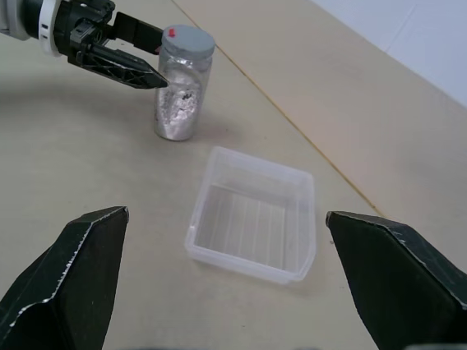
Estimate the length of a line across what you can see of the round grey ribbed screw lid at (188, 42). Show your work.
Actual span ≈ 4.7 cm
Edge pixels: (163, 37), (214, 47)
Span in the image = √((214 - 163)² + (47 - 37)²) = 52 px
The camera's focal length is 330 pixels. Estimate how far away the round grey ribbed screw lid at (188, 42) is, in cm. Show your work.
Distance from the camera = focal length · actual span / span in the image = 330 · 4.7 / 52 = 29.8 cm
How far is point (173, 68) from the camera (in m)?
0.302
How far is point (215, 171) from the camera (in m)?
0.328
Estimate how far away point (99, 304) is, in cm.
7.7
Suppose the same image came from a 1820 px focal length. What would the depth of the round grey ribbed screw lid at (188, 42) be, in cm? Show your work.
Distance from the camera = focal length · actual span / span in the image = 1820 · 4.7 / 52 = 164.5 cm
